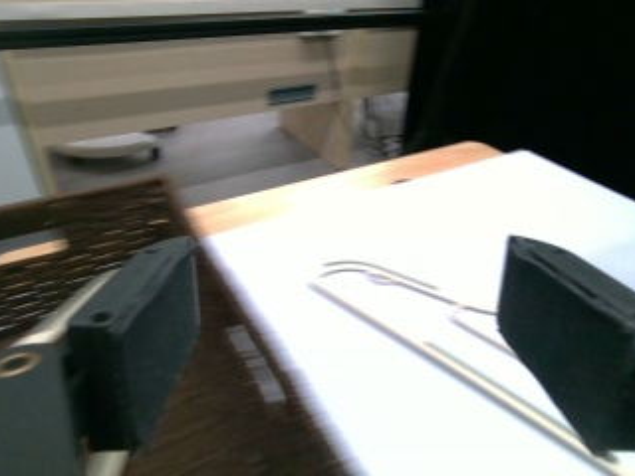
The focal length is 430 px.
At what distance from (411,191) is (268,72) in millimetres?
1123

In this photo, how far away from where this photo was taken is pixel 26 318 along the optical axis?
1.152 ft

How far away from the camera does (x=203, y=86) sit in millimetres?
1449

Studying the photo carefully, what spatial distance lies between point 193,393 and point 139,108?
1.281 metres

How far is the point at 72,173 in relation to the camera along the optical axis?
5.747 ft

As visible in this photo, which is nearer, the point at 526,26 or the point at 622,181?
the point at 622,181

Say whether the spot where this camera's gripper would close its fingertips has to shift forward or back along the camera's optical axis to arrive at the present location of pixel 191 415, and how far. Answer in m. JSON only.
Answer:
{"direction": "forward", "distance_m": 0.193}

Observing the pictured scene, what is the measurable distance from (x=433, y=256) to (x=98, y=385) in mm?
456

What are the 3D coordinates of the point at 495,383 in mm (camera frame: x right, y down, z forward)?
(145, 119, 356)

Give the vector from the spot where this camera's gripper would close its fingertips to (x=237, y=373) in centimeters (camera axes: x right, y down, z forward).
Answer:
(-5.8, 8.0, 16.3)

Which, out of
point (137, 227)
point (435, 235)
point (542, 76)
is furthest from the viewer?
point (542, 76)

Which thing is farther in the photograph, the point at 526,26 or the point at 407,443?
the point at 526,26

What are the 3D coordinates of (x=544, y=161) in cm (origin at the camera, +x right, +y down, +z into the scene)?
(37.5, -12.6, 71.9)

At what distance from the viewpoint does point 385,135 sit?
6.967 ft

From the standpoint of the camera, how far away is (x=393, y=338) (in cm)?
38.8

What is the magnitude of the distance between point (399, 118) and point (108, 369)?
7.344 ft

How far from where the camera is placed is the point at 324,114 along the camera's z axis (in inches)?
75.88

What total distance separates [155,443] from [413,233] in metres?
0.359

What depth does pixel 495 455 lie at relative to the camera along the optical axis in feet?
1.005

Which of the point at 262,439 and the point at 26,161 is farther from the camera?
the point at 26,161

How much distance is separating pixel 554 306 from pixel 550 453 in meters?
0.297

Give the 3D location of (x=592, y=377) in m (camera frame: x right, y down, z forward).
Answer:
(0.046, 0.023, 0.072)

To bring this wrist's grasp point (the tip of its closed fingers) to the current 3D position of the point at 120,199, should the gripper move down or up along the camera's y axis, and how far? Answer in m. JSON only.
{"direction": "up", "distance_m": 0.039}

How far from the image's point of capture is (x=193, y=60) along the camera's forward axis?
1384mm

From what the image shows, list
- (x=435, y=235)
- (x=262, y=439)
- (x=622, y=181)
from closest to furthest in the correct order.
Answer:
(x=262, y=439) < (x=435, y=235) < (x=622, y=181)

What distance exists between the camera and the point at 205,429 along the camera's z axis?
29.9 cm

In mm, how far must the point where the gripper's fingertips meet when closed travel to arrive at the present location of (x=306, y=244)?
377
